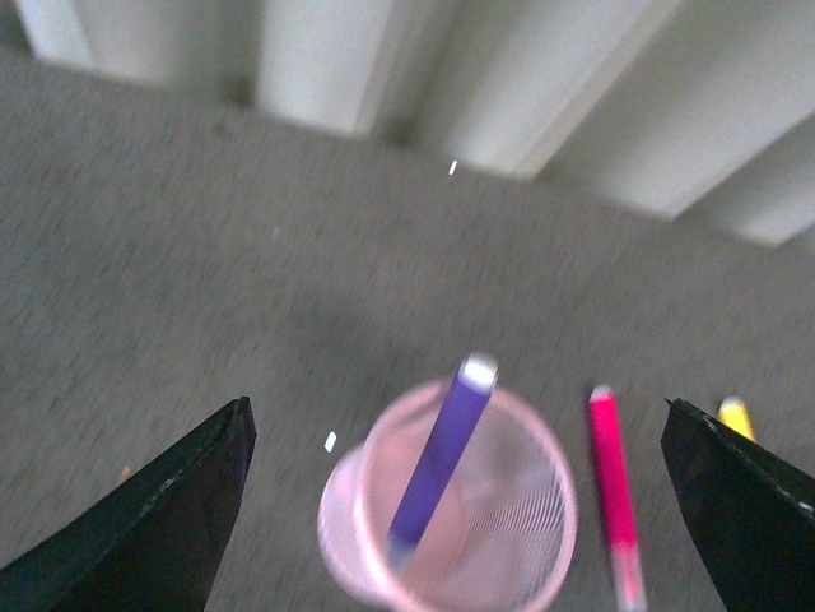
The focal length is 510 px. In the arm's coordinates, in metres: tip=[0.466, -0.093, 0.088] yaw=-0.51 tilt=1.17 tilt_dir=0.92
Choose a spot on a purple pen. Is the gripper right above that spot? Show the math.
Purple pen: at (474, 383)
Spot straight below the gripper: (349, 519)
Offset right in the image ~ 0.035 m
Offset up in the image ~ 0.044 m
Image right, in the arm's axes = (cos(yaw), sin(yaw)) = (cos(-0.51), sin(-0.51)) = (0.873, -0.488)
Image up, in the arm's axes = (-sin(yaw), cos(yaw)) = (0.488, 0.873)
Move = offset right * image right + offset up * image up = 0.035 * (0.873, -0.488) + 0.044 * (0.488, 0.873) = (0.052, 0.021) m
New position = tip + move = (0.466, -0.093) + (0.052, 0.021) = (0.518, -0.072) m
Distance to move = sqrt(0.052**2 + 0.021**2) = 0.056 m
Lined up (within 0.02 m)? 0.056 >= 0.02, so no
